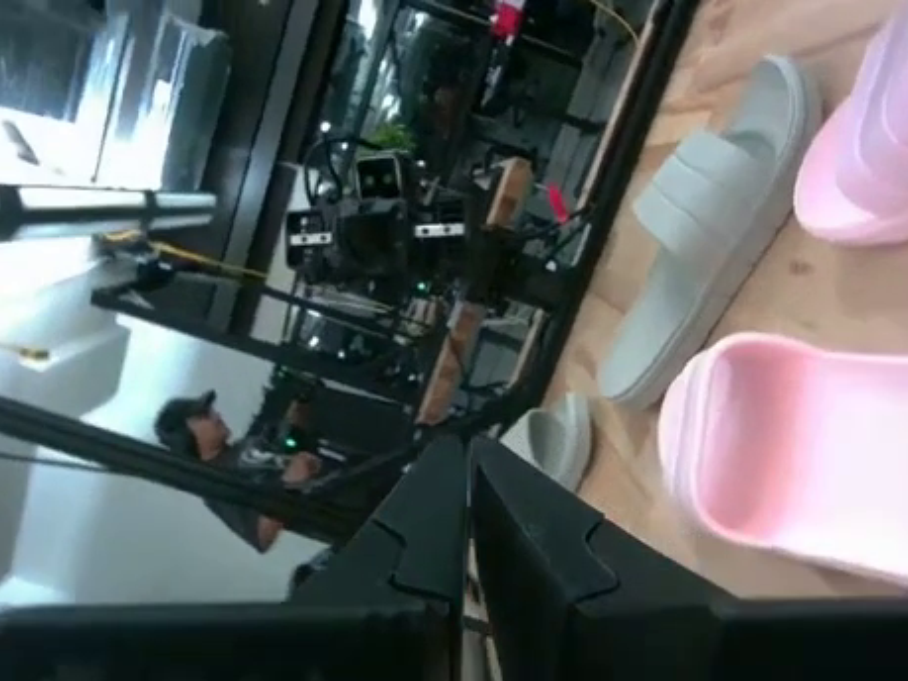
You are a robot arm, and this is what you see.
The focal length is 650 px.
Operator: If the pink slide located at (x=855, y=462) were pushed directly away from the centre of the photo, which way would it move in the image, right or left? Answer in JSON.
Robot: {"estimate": "right"}
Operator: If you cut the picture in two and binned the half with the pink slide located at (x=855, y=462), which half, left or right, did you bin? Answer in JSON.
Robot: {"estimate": "right"}
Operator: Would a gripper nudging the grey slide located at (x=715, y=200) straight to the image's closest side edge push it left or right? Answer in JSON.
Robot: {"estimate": "right"}
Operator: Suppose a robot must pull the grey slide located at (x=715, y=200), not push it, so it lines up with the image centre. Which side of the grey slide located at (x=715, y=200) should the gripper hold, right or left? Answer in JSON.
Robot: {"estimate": "left"}
